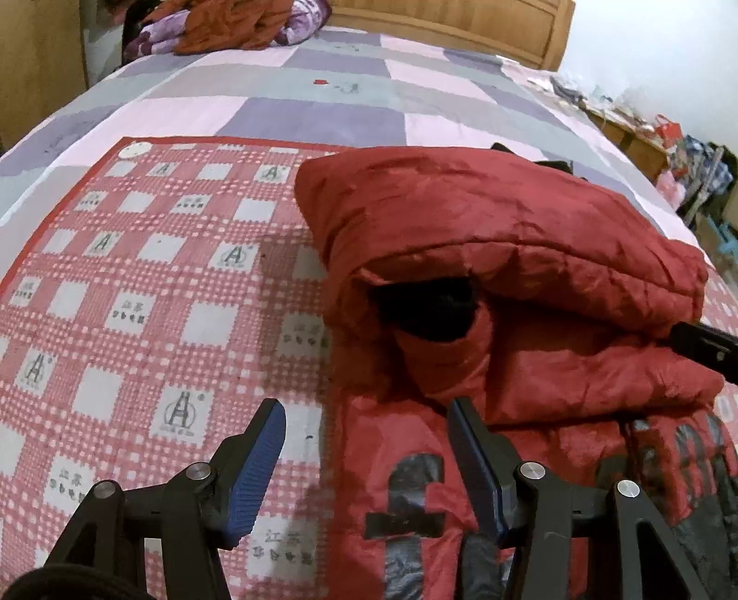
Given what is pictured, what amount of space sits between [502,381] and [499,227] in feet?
0.297

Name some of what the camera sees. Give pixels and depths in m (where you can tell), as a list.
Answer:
- pink checked blanket (139,286): 0.193 m
- big red coat (485,231): 0.130 m
- bed (323,106)

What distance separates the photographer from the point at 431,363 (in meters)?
0.159

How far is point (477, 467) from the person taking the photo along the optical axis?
0.235ft

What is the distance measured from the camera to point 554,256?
0.129 metres

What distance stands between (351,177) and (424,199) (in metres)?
0.048

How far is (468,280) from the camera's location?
0.136 m

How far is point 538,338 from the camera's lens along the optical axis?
16.3 cm

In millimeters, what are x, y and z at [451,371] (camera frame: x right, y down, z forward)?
(50, 38, 158)

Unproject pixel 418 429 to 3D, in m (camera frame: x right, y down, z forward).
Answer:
(0.032, 0.072, 0.158)

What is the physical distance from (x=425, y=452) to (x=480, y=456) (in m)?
0.085

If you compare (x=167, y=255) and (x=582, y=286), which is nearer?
(x=582, y=286)

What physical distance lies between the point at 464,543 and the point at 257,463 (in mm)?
124

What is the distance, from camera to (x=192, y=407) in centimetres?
15.7

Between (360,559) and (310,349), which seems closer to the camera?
(360,559)

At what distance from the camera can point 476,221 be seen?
0.132 meters

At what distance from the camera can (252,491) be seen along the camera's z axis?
70 millimetres

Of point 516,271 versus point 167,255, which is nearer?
point 516,271
